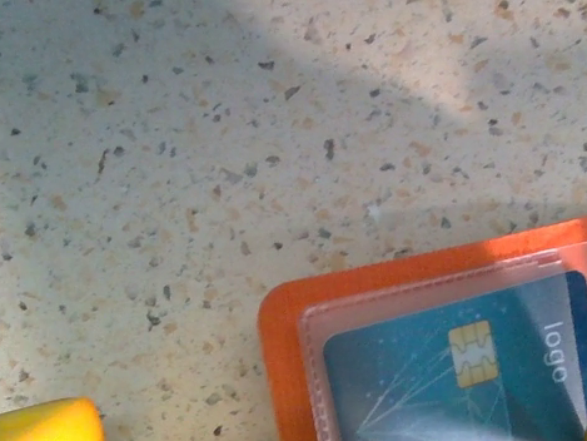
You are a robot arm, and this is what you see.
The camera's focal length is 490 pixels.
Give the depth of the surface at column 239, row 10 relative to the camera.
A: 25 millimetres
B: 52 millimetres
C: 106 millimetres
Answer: C
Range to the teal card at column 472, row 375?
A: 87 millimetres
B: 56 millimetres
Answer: A
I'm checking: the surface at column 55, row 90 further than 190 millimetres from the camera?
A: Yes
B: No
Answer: B
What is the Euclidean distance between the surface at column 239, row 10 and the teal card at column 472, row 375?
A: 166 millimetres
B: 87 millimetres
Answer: B
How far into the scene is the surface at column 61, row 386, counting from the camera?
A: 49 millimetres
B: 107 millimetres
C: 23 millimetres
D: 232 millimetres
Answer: B
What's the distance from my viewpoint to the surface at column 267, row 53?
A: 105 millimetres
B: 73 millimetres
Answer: A
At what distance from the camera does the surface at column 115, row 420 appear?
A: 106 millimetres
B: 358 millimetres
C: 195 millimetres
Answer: A
